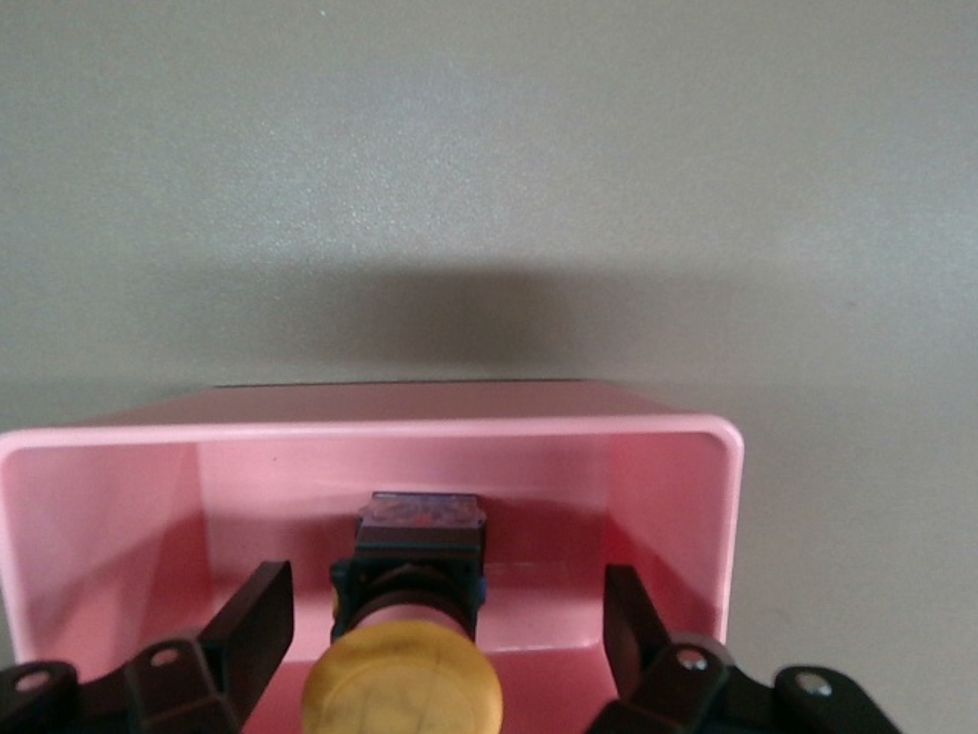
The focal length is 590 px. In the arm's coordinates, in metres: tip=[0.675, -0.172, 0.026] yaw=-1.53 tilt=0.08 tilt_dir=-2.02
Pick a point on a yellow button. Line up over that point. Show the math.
Yellow button: pixel (401, 690)
Going straight down, the gripper lands at: (452, 540)
Offset right in the image: about -0.011 m
Offset up in the image: about 0.011 m (as if seen from straight overhead; perspective puts the point's pixel below the landing spot)
Image right, in the arm's axes = (cos(yaw), sin(yaw)) = (cos(-1.53), sin(-1.53)) = (0.041, -0.999)
Image up, in the arm's axes = (-sin(yaw), cos(yaw)) = (0.999, 0.041)
Move = offset right * image right + offset up * image up = -0.011 * (0.041, -0.999) + 0.011 * (0.999, 0.041) = (0.011, 0.011) m
New position = tip + move = (0.675, -0.172) + (0.011, 0.011) = (0.686, -0.161) m
Length of the move = sqrt(0.011^2 + 0.011^2) = 0.016 m
Already lined up (within 0.02 m)? 0.016 < 0.02, so yes
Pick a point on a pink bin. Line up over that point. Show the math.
Pink bin: pixel (369, 430)
Going straight down, the gripper lands at: (452, 540)
Offset right in the image: about -0.016 m
Offset up in the image: about 0.056 m
Image right, in the arm's axes = (cos(yaw), sin(yaw)) = (cos(-1.53), sin(-1.53)) = (0.041, -0.999)
Image up, in the arm's axes = (-sin(yaw), cos(yaw)) = (0.999, 0.041)
Move = offset right * image right + offset up * image up = -0.016 * (0.041, -0.999) + 0.056 * (0.999, 0.041) = (0.055, 0.018) m
New position = tip + move = (0.675, -0.172) + (0.055, 0.018) = (0.730, -0.154) m
Length of the move = sqrt(0.055^2 + 0.018^2) = 0.058 m
Already lined up (within 0.02 m)? 0.058 >= 0.02, so no
